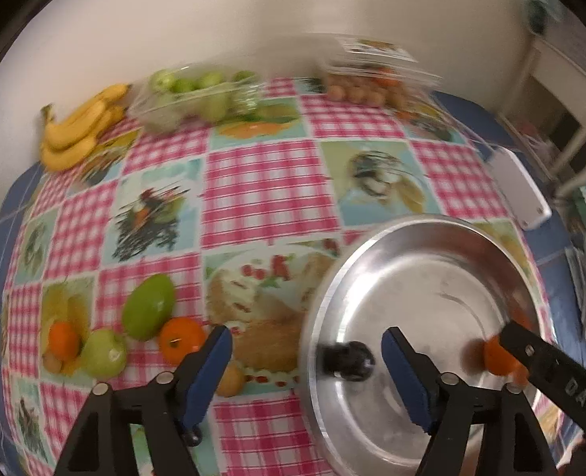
Q1. Depth reading at the point at (x=260, y=209)?
A1. about 22.1 cm

Q2. What is the Euclidean distance between the desk at (x=261, y=174) and the green apple at (x=104, y=353)?
A2. about 21.5 cm

Q3. So how much further back is the point at (x=192, y=279) than the green apple at (x=104, y=353), then?
A3. about 6.1 cm

Q4. Camera-to-green mango at (x=149, y=307) range?
A4. about 14.7 cm

Q5. Check which of the desk at (x=261, y=174) and the point at (x=263, y=444) is farther from the camera.
A5. the desk at (x=261, y=174)

Q6. The point at (x=163, y=252): more than 40 cm from the lens or not?
A6. no

Q7. How far does the point at (x=221, y=449) sit from the green mango at (x=149, y=307)?
A7. about 11.8 cm

